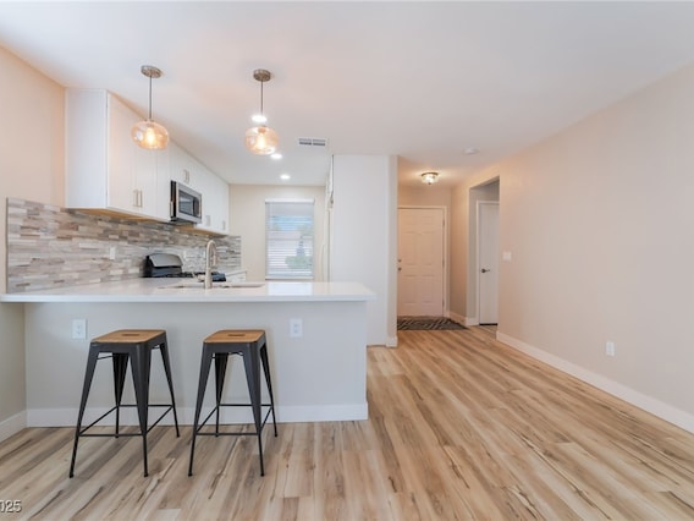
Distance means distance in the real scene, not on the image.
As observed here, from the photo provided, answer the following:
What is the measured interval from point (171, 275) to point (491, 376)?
3.58m

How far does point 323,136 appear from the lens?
3460 mm

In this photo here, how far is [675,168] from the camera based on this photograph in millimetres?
2292

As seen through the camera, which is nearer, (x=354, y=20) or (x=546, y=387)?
(x=354, y=20)

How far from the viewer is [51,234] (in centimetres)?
232

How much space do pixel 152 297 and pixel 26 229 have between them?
104 centimetres

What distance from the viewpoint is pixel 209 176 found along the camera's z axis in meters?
4.77

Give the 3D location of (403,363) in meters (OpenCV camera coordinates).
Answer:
(0.60, 1.09, 3.49)

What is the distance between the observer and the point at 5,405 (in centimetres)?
201

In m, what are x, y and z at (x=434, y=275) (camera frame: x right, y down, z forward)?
(1.62, 0.28, 6.15)

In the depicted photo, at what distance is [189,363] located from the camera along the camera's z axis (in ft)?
7.26

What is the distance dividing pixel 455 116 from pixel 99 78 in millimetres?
2809

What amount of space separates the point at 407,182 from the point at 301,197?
1887mm

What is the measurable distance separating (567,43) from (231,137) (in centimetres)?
296

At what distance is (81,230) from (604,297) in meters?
4.36

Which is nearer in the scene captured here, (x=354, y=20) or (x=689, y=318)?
(x=354, y=20)

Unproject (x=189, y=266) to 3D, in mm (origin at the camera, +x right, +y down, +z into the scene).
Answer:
(-2306, 79, 4806)

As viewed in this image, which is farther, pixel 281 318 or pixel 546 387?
pixel 546 387

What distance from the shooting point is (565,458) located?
1873 mm

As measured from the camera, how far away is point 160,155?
3300mm

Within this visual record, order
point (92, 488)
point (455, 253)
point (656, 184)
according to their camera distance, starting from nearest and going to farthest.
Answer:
point (92, 488)
point (656, 184)
point (455, 253)

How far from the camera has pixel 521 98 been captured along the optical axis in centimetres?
262

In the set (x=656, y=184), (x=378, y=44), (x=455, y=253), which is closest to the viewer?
(x=378, y=44)
